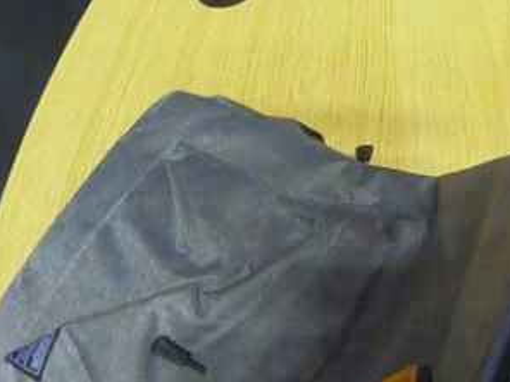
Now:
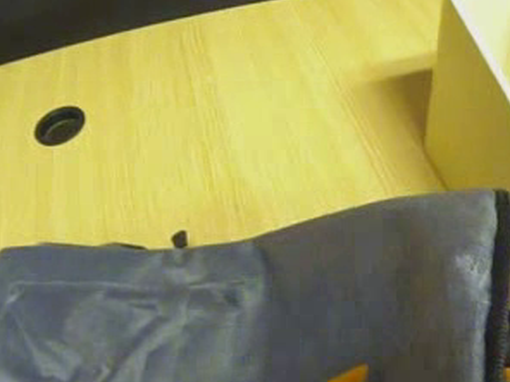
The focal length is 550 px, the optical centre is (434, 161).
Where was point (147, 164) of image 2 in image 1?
[303, 48]
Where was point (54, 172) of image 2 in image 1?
[206, 32]
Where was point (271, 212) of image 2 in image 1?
[415, 127]
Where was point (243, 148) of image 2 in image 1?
[405, 63]
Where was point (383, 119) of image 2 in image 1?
out of view
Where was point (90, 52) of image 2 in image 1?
out of view
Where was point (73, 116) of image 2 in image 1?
out of view
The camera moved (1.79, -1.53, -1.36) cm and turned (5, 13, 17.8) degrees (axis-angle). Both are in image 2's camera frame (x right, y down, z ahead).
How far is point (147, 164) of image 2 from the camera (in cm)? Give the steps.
Same point in image 1: (303, 48)
Lens distortion: too large to triangulate
Depth by eye ~ 44.6 cm
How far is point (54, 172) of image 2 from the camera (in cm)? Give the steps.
Same point in image 1: (206, 32)
Lens distortion: too large to triangulate
Depth by eye ~ 42.2 cm
